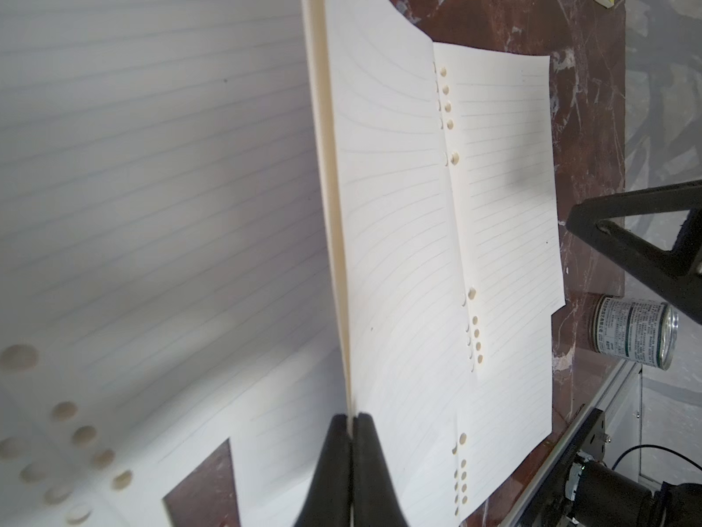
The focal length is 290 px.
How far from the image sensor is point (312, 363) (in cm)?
14.3

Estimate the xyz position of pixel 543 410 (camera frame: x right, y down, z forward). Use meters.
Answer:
(0.194, 0.138, 0.296)

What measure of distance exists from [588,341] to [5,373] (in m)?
0.493

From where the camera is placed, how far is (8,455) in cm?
8.6

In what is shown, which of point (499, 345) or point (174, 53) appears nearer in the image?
point (174, 53)

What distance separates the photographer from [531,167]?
249mm

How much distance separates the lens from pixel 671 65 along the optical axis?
1.330ft

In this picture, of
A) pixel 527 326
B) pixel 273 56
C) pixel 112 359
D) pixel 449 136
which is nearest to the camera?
pixel 112 359

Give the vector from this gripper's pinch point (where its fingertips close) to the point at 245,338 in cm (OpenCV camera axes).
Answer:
(-4.4, -2.1, 2.7)

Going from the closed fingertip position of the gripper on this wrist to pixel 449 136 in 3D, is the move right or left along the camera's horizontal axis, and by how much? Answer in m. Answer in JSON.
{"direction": "right", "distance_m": 0.062}

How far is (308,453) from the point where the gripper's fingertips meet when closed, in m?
0.067

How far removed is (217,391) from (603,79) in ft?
1.579

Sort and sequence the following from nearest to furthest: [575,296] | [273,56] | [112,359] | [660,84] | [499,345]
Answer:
1. [112,359]
2. [273,56]
3. [499,345]
4. [575,296]
5. [660,84]

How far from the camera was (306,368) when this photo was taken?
0.141 metres

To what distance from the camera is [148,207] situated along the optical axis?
0.327 ft

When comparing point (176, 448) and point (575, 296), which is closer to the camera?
point (176, 448)

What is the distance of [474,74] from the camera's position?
7.87 inches

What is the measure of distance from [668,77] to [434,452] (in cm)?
57.6

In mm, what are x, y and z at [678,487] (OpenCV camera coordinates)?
(313, 200, 280)

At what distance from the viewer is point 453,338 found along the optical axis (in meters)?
0.197

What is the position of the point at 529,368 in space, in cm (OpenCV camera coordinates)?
(16.4, 9.1, 27.0)

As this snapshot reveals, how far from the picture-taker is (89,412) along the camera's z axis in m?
0.095

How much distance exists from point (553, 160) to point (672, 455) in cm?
61.2

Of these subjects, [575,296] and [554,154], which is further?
[575,296]

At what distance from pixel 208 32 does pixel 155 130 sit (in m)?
0.040

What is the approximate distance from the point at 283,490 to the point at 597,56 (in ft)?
1.567

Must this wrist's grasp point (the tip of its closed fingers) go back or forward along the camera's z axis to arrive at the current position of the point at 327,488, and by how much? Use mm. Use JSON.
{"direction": "back", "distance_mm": 30}
